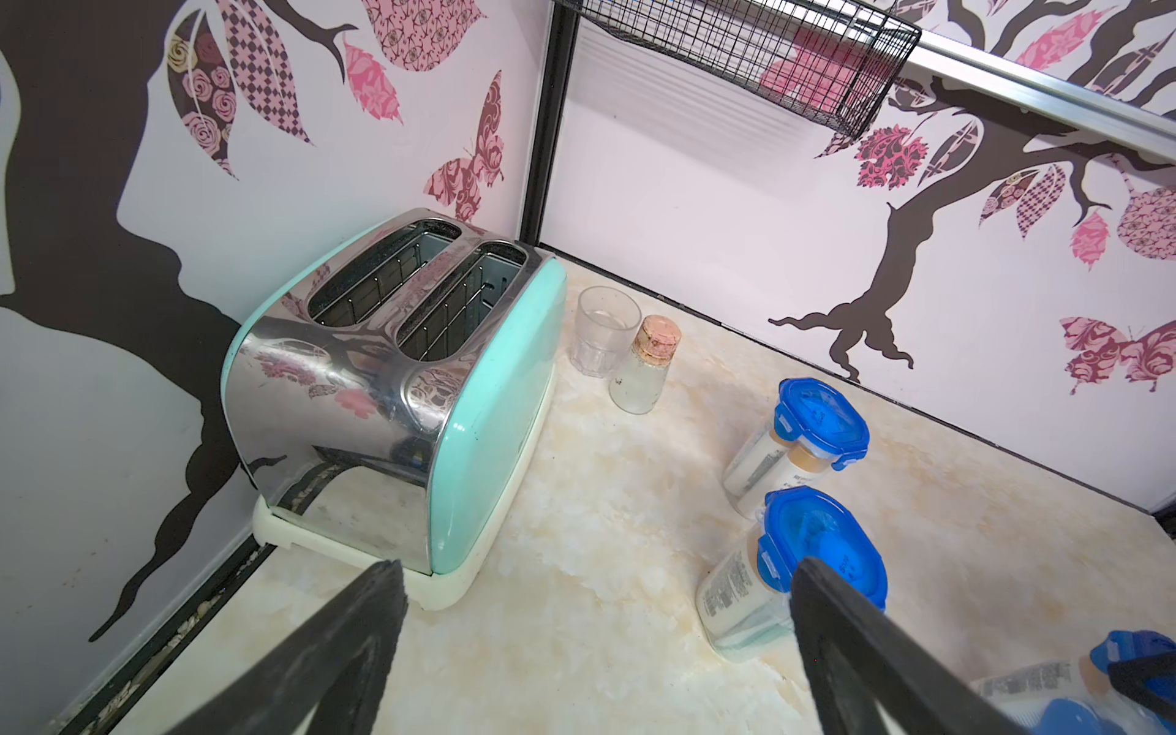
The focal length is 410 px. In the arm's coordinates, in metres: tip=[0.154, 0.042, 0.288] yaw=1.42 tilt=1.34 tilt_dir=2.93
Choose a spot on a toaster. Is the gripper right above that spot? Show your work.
Toaster: at (330, 368)
Where the gripper would land: below the picture
Offset right in the picture ≈ -0.135 m
Offset up in the picture ≈ 0.139 m
Picture right, in the arm's axes = (cos(yaw), sin(yaw)) = (cos(1.42), sin(1.42)) = (0.150, 0.989)
Picture up, in the arm's axes = (-sin(yaw), cos(yaw)) = (-0.989, 0.150)
Move = offset right × picture right + offset up × picture up = -0.135 × (0.150, 0.989) + 0.139 × (-0.989, 0.150) = (-0.158, -0.113) m
Goal = tip + move = (0.154, 0.042) + (-0.158, -0.113) = (-0.004, -0.071) m
Length of the move = √((-0.158)² + (-0.113)²) = 0.194 m
Lined up (within 0.02 m)? 0.194 ≥ 0.02, so no
